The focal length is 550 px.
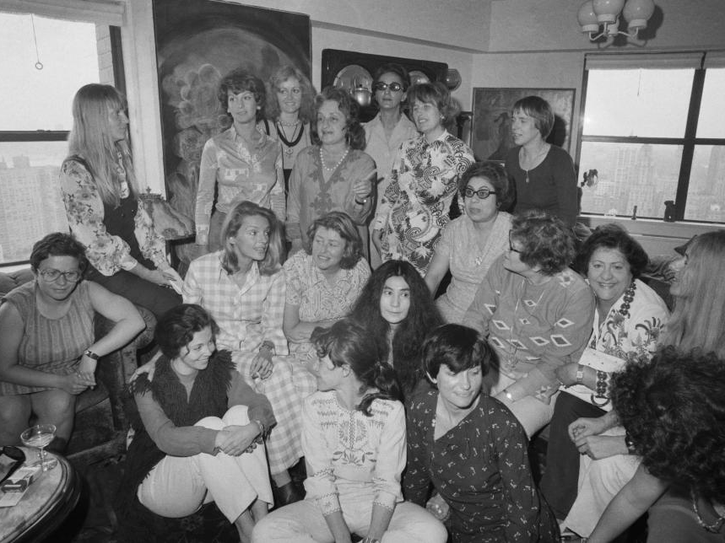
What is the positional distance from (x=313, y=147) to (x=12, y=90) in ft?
6.18

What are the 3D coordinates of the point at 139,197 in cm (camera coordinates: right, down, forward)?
(-132, -44, 328)

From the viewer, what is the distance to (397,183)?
369 centimetres

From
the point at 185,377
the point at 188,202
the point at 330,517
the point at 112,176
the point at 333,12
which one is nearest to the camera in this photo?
the point at 330,517

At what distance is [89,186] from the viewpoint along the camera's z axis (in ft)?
9.55

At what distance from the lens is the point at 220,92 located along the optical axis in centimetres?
366

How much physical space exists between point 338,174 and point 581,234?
203 cm

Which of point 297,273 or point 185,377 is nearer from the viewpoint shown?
point 185,377

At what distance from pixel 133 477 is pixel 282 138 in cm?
278

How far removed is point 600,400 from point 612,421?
0.10 meters

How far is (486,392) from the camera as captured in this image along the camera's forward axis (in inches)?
108

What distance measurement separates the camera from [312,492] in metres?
2.09

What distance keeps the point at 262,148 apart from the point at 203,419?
1.95m

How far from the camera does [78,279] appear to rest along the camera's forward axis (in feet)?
8.94

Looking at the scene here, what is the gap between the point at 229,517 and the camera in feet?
7.42

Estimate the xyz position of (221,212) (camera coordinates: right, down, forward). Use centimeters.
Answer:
(-92, -39, 359)

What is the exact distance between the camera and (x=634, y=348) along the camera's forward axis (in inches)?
95.8

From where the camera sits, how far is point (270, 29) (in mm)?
4325

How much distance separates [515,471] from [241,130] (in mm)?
2704

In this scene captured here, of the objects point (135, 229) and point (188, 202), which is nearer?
point (135, 229)

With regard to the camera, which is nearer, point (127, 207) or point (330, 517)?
point (330, 517)

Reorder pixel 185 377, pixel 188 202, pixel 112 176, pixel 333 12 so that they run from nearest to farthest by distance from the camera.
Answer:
pixel 185 377
pixel 112 176
pixel 188 202
pixel 333 12

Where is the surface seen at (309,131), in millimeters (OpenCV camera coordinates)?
(-437, -1151, 4530)
